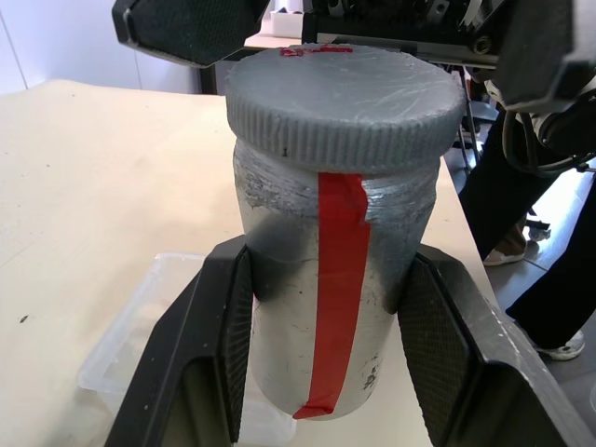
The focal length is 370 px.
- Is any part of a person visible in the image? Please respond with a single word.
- Yes
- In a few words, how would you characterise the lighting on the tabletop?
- Bright, with a warm tint.
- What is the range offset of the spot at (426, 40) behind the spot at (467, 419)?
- Around 5.4 cm
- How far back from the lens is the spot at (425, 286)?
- Around 7.6 cm
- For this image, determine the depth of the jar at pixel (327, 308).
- Around 7.9 cm
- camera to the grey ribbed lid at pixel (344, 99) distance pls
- Around 6.4 cm
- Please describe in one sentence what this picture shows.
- A robotic gripper holds a silver-grey container with a ribbed lid and a vertical red stripe above a pale table, on which a translucent plastic tray rests, while a person's legs are visible in the background.
